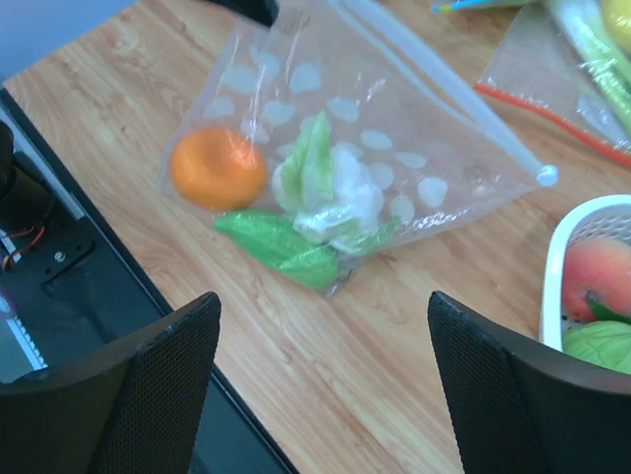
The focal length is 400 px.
To bring the tool in line with the basket at (x=629, y=218), nudge it right.
The axial distance from the jaws to the basket at (x=629, y=218) is 16.8 cm.
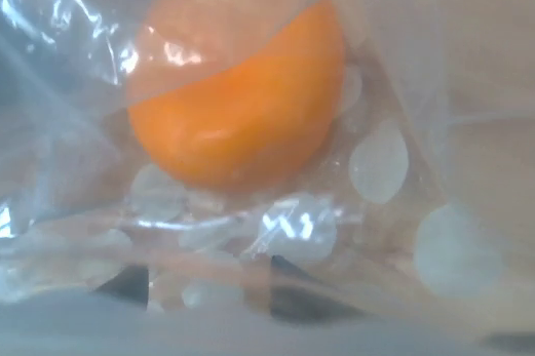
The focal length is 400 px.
To bring the tool in line with the bag at (x=302, y=156), nudge it right.
The axial distance from the jaws to the bag at (x=302, y=156) is 5.0 cm.
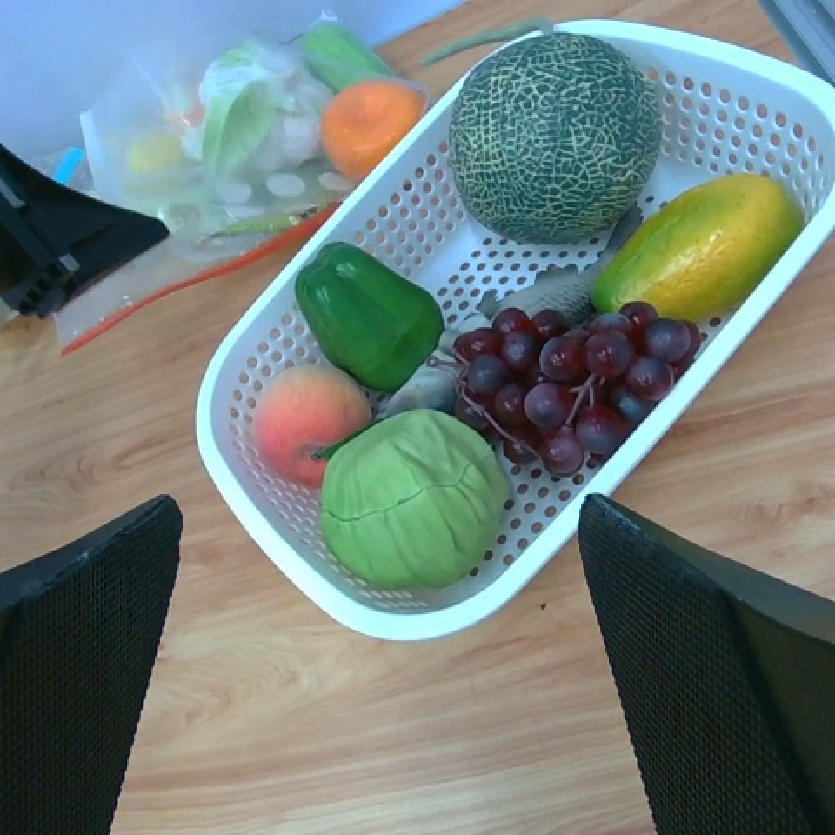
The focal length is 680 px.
To bring the tool in line with the white basket at (x=743, y=112), nudge it right.
The axial distance from the jaws to the white basket at (x=743, y=112) is 27.5 cm.
